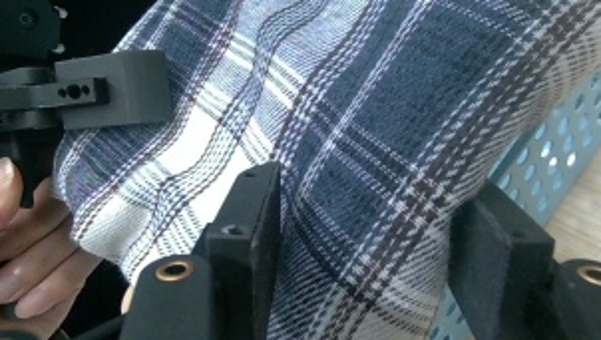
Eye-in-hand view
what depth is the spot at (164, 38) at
0.163 m.
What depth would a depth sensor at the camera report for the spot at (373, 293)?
0.076 m.
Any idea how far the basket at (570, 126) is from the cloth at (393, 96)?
0.179 m.
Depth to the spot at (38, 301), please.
0.208 m.
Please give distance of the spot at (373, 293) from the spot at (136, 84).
0.109 m.
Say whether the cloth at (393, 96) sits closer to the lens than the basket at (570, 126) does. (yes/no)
Yes.
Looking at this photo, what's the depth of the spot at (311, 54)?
0.099 m.
